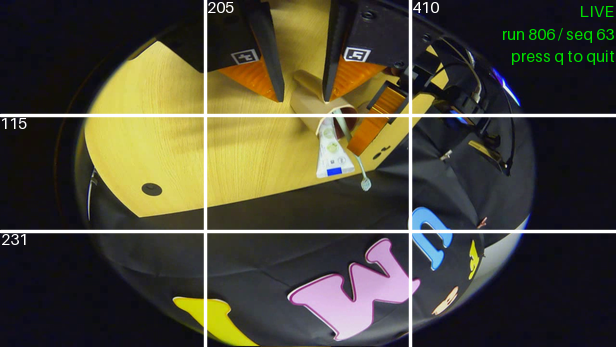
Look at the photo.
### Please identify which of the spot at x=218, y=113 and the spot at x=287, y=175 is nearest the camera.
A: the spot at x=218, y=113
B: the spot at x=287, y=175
A

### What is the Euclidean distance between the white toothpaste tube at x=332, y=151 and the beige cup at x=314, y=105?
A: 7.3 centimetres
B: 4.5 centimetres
A

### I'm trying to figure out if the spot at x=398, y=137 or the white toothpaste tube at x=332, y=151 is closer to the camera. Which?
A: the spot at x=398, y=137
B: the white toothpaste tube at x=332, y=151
B

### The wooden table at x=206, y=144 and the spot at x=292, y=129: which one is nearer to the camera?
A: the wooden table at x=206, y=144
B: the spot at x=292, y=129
A

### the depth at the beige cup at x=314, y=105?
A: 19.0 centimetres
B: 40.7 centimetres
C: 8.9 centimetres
A

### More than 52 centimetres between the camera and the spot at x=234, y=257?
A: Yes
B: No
B

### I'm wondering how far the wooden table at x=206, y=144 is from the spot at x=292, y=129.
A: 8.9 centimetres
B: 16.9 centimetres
B

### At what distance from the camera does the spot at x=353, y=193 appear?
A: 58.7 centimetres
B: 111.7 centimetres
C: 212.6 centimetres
A

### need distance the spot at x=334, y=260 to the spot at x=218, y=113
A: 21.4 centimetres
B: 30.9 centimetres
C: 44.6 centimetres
C

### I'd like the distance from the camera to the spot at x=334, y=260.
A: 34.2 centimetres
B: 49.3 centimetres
A

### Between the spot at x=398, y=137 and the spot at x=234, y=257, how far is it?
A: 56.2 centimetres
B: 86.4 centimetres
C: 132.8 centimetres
B

